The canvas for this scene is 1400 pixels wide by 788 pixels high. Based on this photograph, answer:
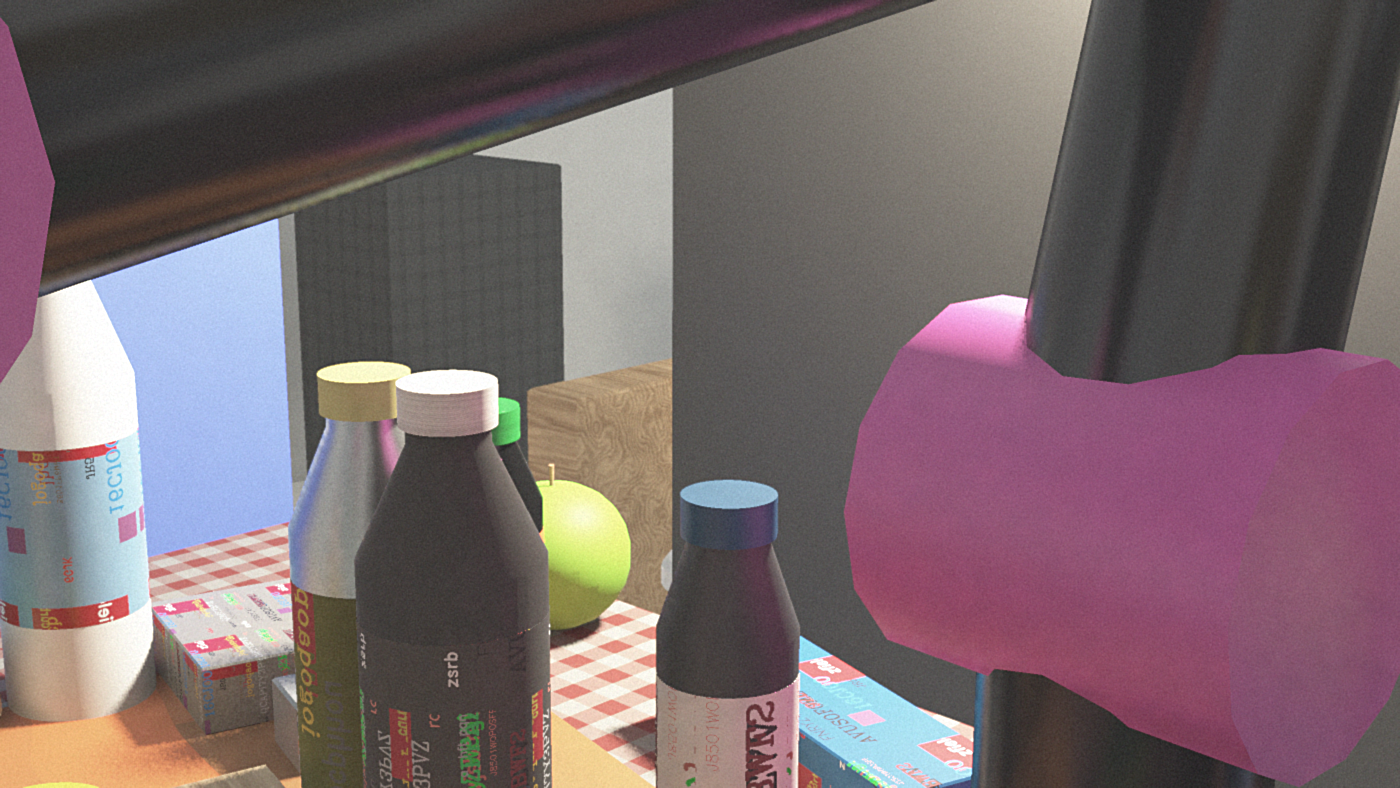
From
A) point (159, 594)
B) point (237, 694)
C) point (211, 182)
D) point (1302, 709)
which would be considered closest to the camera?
point (211, 182)

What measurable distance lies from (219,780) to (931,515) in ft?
0.937

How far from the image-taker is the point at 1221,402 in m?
0.405

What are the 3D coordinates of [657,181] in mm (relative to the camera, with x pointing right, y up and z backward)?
(-91, 456, -3682)

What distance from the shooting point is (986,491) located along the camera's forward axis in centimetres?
43.4

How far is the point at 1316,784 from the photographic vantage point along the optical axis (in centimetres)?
90.7

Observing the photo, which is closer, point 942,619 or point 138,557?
point 942,619

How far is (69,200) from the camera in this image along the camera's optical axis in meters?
0.276

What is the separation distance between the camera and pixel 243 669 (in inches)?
27.29

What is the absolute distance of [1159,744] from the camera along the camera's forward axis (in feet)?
1.419

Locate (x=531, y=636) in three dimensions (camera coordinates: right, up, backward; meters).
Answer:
(-0.051, -0.073, -0.516)

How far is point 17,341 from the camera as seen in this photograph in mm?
263

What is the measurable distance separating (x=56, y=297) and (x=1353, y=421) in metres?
0.492

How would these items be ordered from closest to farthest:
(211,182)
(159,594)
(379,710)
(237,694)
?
(211,182) → (379,710) → (237,694) → (159,594)

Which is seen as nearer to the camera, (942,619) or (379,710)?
(942,619)

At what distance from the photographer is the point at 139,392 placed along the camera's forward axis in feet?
3.215

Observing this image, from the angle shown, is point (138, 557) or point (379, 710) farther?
point (138, 557)

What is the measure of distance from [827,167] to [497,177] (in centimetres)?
185.8

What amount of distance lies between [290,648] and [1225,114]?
448 millimetres

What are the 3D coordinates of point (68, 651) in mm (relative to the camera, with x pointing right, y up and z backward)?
(-256, -105, -697)

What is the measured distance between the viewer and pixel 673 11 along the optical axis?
32.7 cm

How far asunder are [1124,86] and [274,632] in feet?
1.460

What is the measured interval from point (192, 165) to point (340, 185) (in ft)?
0.120
